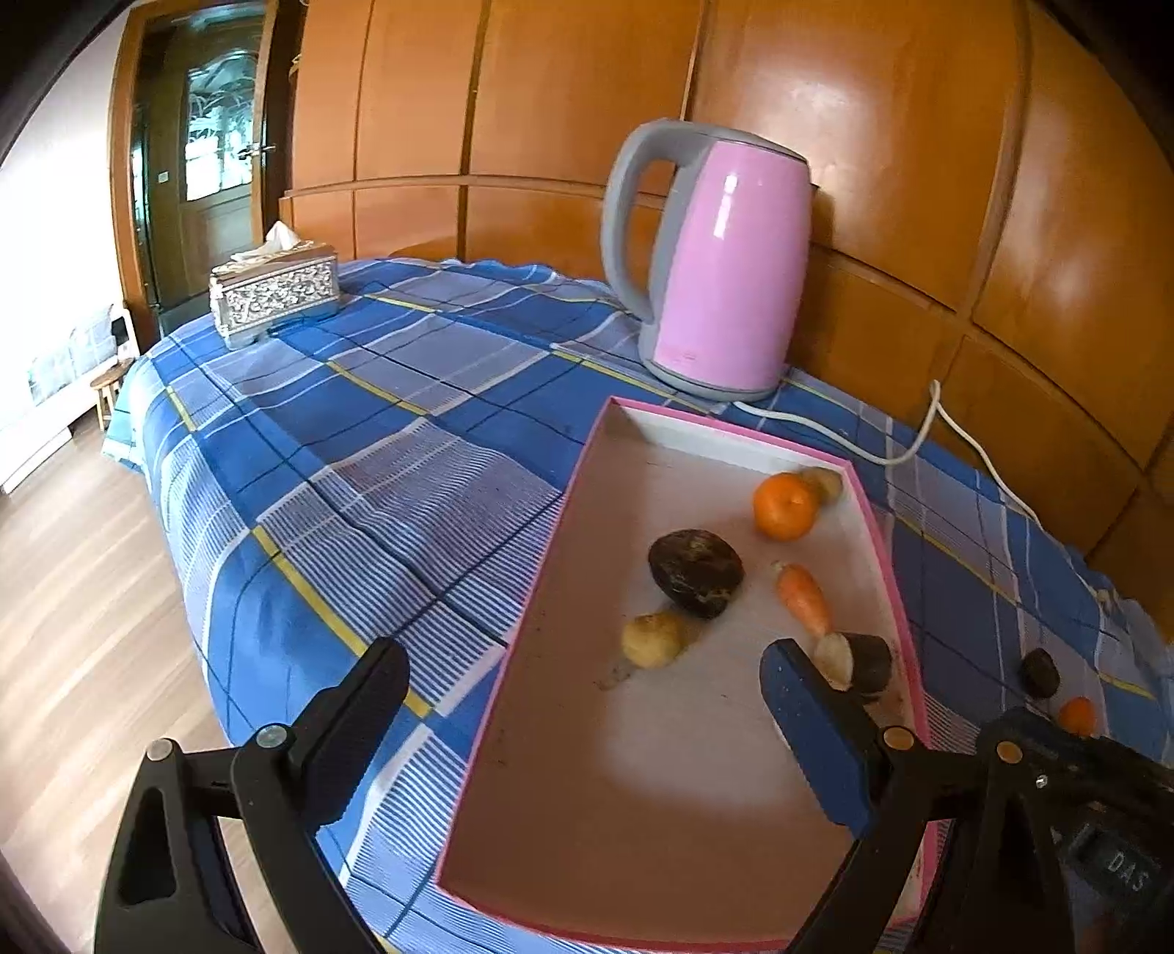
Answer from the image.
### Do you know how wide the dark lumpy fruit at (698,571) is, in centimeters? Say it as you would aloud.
Five centimetres

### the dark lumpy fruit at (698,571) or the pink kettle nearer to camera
The dark lumpy fruit

